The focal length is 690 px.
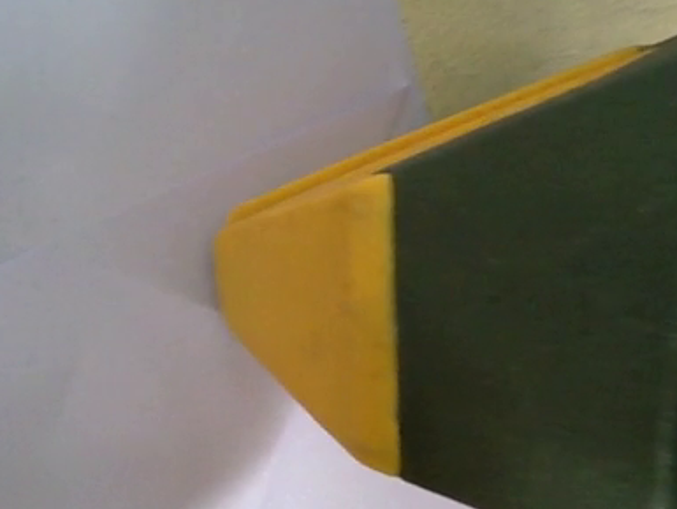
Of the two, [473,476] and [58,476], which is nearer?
[473,476]

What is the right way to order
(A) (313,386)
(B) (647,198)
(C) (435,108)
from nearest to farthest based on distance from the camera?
(B) (647,198) < (A) (313,386) < (C) (435,108)

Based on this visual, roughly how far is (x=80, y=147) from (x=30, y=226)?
0.040 ft

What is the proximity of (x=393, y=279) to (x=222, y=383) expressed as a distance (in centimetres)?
4.8

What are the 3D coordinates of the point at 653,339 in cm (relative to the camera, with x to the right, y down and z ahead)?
(3.1, 0.8, 6.5)

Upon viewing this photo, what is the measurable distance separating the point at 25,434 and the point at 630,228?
3.24 inches

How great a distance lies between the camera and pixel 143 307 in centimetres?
10.1

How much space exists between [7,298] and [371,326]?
0.050m

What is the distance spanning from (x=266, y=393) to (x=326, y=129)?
45 millimetres

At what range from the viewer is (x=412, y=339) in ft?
0.244

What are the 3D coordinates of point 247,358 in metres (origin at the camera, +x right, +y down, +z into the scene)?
(-0.015, 0.017, 0.112)

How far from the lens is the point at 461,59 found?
125 millimetres

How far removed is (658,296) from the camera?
0.209 feet

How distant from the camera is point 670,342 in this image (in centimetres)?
6.4

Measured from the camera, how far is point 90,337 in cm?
9.8

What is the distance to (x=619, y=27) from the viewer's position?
0.482ft

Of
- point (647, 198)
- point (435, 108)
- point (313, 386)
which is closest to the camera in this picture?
point (647, 198)

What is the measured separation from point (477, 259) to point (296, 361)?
3.0cm

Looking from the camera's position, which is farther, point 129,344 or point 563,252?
point 129,344

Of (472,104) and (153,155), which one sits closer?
(153,155)

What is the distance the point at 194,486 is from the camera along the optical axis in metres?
0.110

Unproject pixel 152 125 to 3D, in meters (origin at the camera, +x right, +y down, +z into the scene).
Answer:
(-0.026, -0.018, 0.098)

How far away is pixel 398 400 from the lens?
7.7 cm
